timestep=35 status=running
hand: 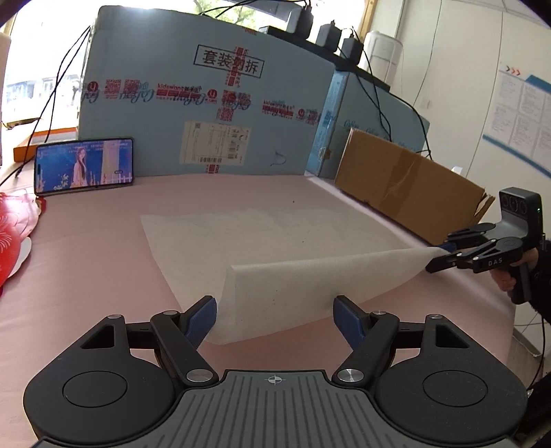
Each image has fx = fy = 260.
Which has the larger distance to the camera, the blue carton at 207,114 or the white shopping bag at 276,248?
The blue carton is the farther one.

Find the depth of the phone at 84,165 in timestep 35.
Estimated at 11.1 in.

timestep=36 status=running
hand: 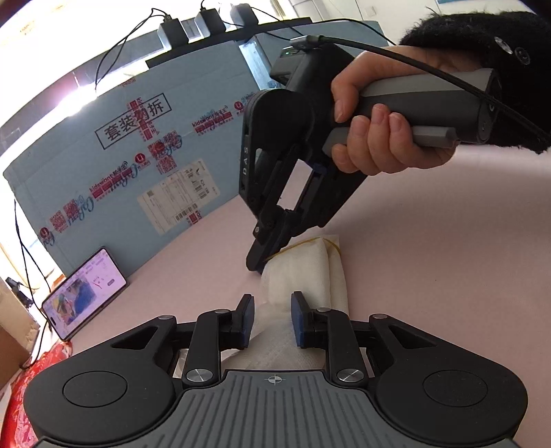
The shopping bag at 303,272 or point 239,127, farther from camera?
Point 239,127 is further away.

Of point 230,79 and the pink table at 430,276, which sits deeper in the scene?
Point 230,79 is further.

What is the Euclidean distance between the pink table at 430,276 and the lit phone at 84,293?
About 17.3 in.

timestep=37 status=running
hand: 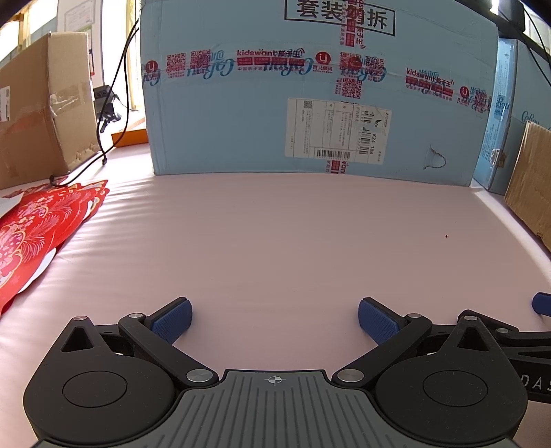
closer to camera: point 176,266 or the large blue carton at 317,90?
Point 176,266 is nearer.

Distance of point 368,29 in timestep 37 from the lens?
8.2 in.

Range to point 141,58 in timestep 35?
About 10.6 in from the camera.

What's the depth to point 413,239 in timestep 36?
Roughly 7.7 in.

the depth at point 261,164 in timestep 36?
It's about 7.1 in away.

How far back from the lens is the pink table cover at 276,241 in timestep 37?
It's 8.3 in away.

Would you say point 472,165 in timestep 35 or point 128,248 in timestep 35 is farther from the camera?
Point 472,165 in timestep 35 is more distant.

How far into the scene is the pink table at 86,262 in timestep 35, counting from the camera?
Close to 7.3 in.

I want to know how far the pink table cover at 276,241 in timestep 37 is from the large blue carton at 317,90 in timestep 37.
Roughly 7.4 in.

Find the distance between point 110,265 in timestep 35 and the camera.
Close to 7.7 in.

